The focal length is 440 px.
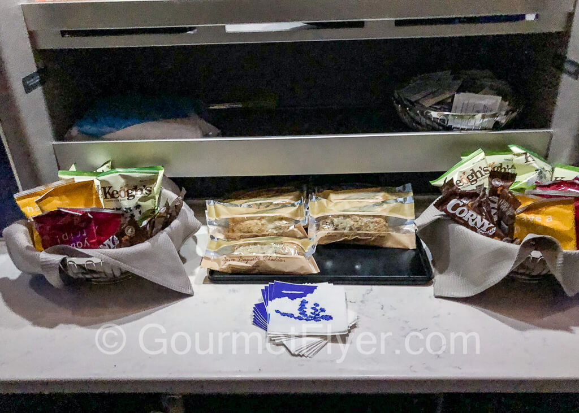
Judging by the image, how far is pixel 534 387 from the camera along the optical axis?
583 mm

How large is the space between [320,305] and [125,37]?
0.56 meters

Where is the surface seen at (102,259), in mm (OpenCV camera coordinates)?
(-279, 78, 659)

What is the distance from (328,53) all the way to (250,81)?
0.19 meters

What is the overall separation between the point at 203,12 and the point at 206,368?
0.55 metres

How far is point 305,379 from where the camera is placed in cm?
59

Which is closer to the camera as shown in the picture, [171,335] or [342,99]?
[171,335]

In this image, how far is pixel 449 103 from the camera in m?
0.84

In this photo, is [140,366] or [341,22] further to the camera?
[341,22]

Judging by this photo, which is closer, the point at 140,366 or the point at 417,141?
the point at 140,366

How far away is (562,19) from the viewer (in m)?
0.73

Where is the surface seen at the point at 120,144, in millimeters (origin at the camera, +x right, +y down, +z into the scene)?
(-318, -116, 829)

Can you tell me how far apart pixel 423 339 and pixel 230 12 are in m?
0.59

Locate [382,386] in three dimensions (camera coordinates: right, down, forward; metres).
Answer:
(0.12, 0.24, 0.59)

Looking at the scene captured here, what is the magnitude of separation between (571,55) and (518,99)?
5.2 inches

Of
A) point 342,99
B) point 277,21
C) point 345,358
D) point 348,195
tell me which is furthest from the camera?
point 342,99

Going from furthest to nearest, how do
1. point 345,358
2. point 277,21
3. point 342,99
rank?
point 342,99, point 277,21, point 345,358

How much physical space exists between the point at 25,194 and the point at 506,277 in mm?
811

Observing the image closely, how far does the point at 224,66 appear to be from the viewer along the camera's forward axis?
102 centimetres

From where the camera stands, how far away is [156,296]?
0.74 metres

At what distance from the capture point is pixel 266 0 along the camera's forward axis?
0.71 metres

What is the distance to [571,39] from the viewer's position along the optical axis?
28.9 inches

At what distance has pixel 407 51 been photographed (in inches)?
39.6
